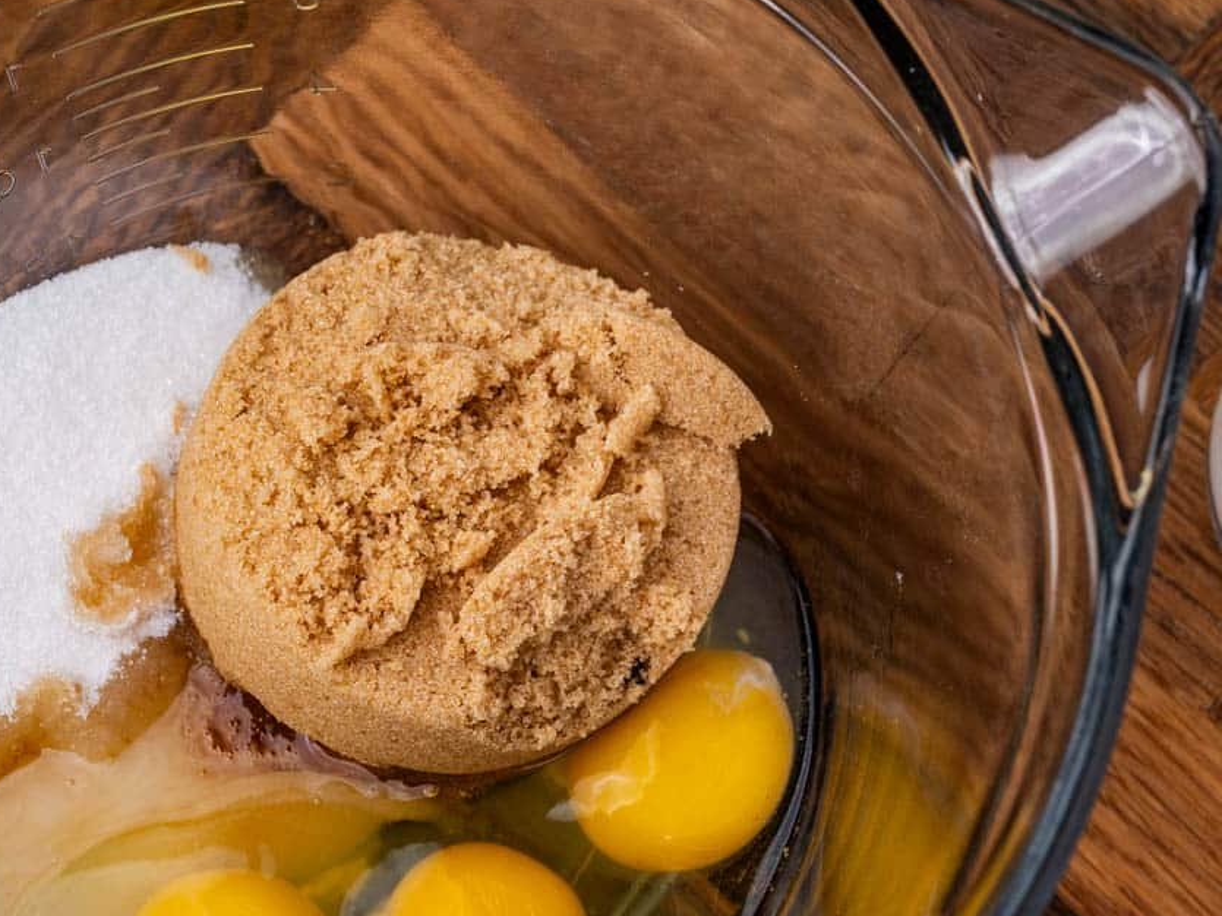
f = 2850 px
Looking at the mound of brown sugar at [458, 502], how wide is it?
94 mm

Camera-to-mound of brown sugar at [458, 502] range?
438 mm

